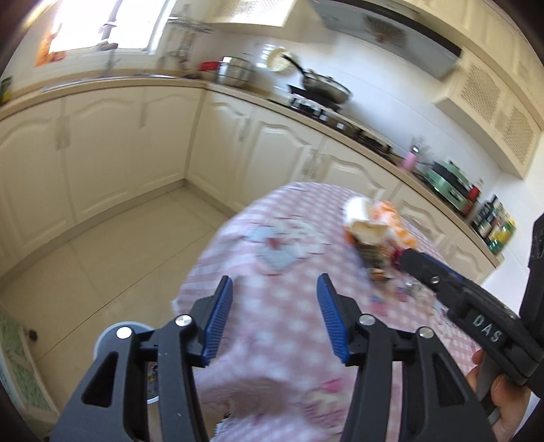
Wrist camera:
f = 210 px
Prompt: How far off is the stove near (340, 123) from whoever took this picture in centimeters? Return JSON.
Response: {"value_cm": 93}

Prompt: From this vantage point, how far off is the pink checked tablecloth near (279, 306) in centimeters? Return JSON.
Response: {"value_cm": 18}

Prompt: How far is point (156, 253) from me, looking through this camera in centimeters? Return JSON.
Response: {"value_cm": 95}

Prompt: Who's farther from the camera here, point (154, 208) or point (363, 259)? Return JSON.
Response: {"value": "point (154, 208)"}

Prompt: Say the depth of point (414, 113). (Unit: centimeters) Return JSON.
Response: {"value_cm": 102}

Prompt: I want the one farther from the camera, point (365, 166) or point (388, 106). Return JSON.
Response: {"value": "point (388, 106)"}

